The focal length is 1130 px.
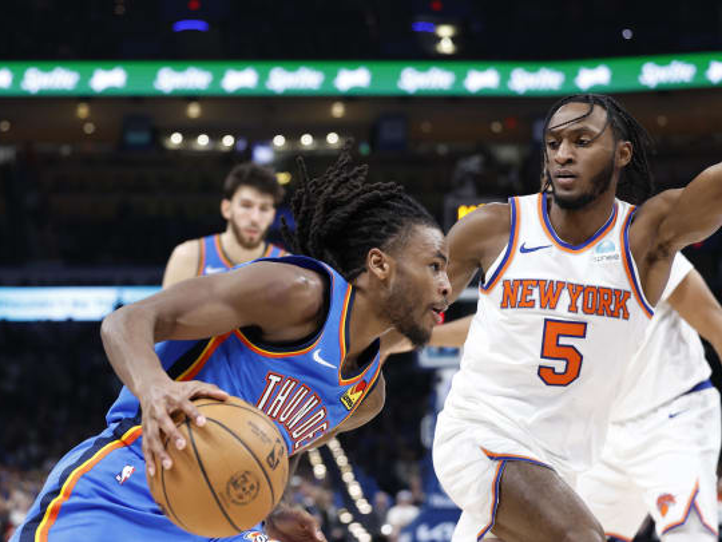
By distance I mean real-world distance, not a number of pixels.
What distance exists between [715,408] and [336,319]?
269 centimetres

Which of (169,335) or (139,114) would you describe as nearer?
(169,335)

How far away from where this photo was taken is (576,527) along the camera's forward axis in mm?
3429

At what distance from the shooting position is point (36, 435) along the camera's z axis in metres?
16.8

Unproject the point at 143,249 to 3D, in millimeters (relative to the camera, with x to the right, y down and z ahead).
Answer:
(-3861, -380, 19907)

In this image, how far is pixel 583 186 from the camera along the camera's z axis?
3.80m

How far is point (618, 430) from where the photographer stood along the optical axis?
4817 mm

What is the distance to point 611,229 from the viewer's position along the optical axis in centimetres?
384

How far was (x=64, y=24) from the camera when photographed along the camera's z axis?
20.3 m

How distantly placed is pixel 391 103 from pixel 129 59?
15.7ft

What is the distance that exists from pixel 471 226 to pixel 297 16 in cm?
1723

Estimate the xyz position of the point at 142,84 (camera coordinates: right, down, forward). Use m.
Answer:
(-3.65, -3.11, 18.73)

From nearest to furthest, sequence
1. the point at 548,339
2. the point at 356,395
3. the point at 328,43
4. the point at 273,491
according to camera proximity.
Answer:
the point at 273,491, the point at 356,395, the point at 548,339, the point at 328,43

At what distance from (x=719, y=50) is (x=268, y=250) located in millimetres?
13939

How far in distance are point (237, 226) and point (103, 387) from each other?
42.2 feet

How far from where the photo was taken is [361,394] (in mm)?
2973

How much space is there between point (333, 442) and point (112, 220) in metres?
9.51

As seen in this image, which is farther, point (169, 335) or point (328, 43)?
point (328, 43)

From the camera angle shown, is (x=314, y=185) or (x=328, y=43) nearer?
(x=314, y=185)

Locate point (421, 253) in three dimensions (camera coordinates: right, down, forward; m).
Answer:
(0.16, -0.04, 2.90)

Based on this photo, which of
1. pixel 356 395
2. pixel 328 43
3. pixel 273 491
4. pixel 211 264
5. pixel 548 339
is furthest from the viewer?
pixel 328 43

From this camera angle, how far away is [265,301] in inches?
100

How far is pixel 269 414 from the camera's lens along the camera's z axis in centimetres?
270
